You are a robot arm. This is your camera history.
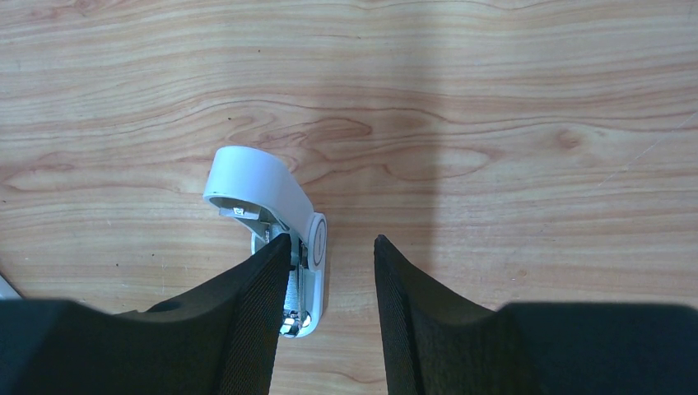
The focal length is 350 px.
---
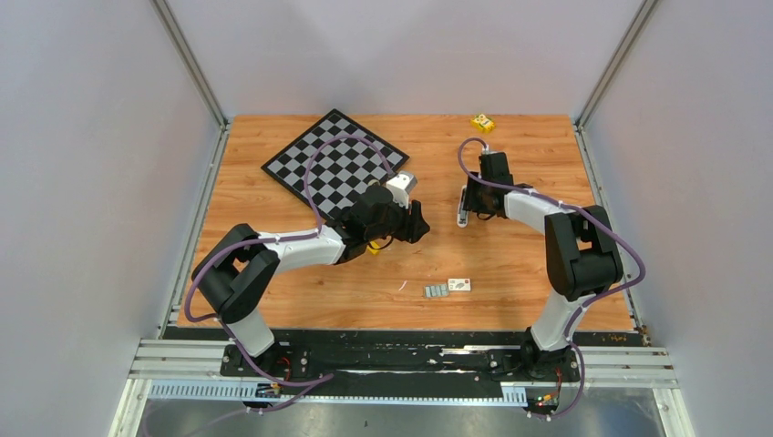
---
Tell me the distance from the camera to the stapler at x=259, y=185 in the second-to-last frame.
about 0.113 m
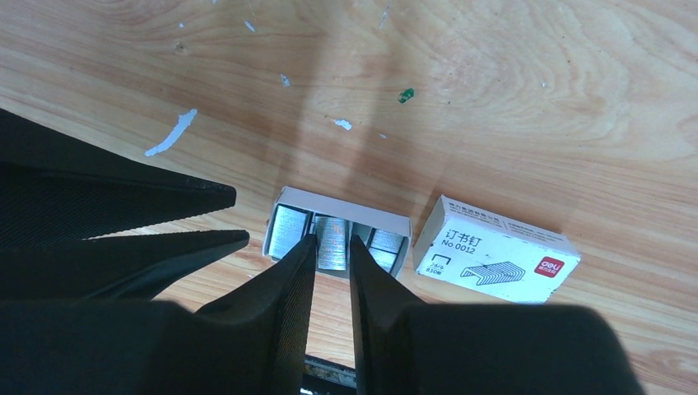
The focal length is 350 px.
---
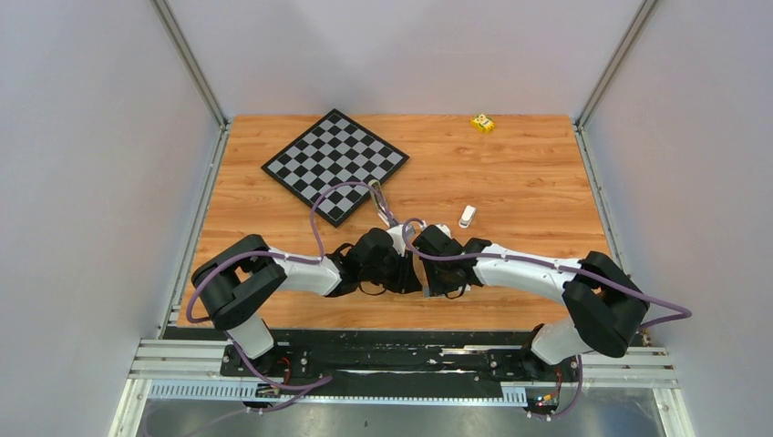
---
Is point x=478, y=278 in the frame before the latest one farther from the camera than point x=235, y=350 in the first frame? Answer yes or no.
yes
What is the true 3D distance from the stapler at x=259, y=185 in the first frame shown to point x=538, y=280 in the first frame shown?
about 0.129 m
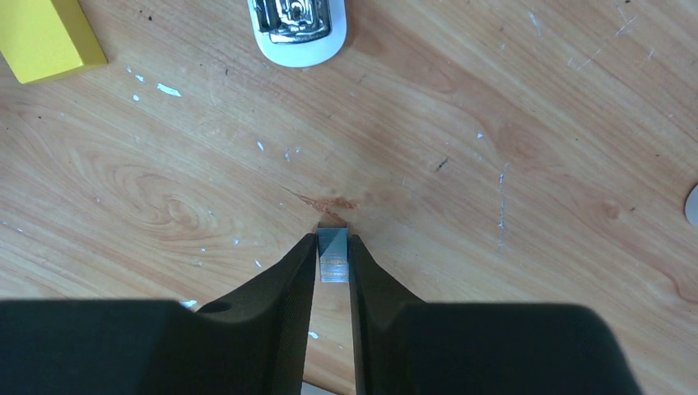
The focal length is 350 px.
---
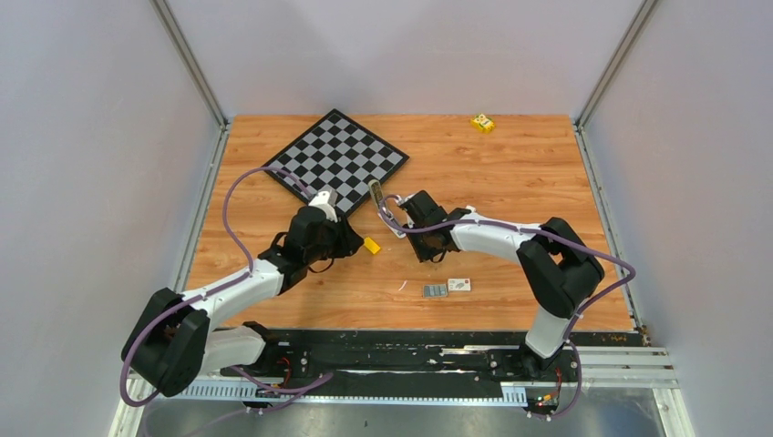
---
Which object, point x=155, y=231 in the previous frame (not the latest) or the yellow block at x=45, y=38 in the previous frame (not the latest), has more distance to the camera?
point x=155, y=231 in the previous frame (not the latest)
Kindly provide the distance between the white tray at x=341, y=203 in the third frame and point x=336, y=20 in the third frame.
about 0.069 m
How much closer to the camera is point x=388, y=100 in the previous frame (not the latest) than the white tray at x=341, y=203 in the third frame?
0.020 m
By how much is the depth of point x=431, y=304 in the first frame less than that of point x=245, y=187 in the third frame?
0.075 m
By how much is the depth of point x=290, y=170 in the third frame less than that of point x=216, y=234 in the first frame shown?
0.035 m
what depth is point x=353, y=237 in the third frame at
about 0.141 m
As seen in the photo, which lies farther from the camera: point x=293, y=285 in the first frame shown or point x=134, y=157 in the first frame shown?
point x=134, y=157 in the first frame shown
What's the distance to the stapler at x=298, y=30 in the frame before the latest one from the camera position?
about 0.110 m
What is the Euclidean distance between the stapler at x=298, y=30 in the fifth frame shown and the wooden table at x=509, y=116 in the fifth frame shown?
about 0.080 m
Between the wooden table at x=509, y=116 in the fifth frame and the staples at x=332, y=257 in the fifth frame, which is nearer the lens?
the wooden table
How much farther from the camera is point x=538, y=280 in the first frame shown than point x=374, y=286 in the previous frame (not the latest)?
0.067 m
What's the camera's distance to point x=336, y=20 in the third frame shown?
about 0.117 m
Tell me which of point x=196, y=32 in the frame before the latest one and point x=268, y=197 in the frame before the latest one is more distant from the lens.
point x=268, y=197 in the frame before the latest one
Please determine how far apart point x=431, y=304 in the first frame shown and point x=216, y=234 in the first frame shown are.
about 0.134 m
